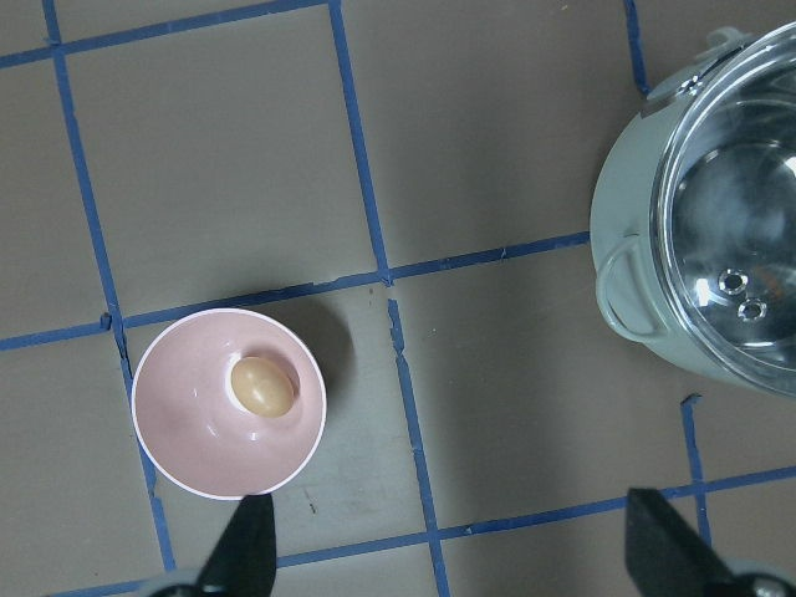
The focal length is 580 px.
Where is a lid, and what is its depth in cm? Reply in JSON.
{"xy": [725, 185], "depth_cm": 45.0}
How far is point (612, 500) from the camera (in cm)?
51.0
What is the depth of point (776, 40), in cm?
35.6
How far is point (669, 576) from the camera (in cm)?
12.2
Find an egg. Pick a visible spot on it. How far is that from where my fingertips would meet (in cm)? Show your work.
Where the fingertips would meet: at (445, 507), depth ≈ 16.0 cm
Egg: at (261, 384), depth ≈ 46.8 cm
Forward = object depth − fingertip depth = 46.8 − 16.0 = 30.8 cm
Right of the fingertips ≈ -12.7 cm
Down from the fingertips ≈ 1.3 cm
Total distance = √(forward² + right² + down²) = √(30.8² + (-12.7)² + 1.3²) = 33.3 cm
